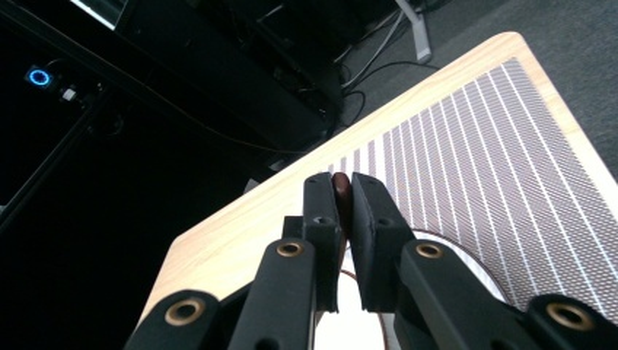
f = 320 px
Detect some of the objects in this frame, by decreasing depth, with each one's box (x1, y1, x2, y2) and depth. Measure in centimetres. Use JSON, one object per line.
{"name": "black cable", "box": [383, 20, 411, 51], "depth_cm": 180.4}
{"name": "black computer tower", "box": [115, 0, 343, 150], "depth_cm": 161.6}
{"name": "gray metal stand leg", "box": [395, 0, 431, 64], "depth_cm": 149.1}
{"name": "gray striped placemat", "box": [328, 58, 618, 322], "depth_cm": 25.7}

